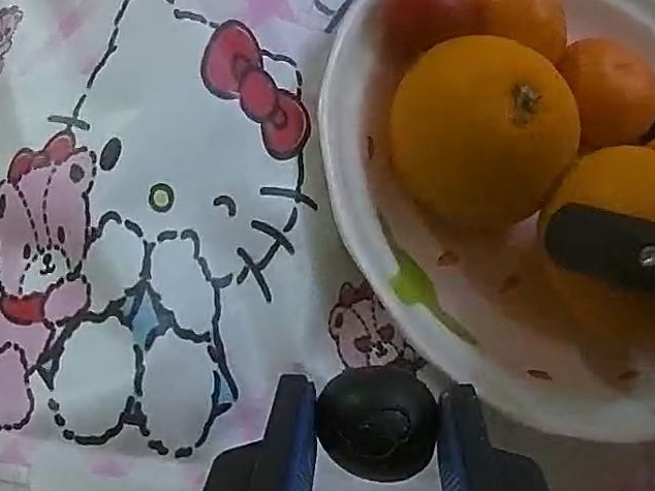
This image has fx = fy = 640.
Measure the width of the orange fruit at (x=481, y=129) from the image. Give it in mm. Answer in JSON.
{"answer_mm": 57}
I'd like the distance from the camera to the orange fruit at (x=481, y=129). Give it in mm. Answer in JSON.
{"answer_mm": 177}
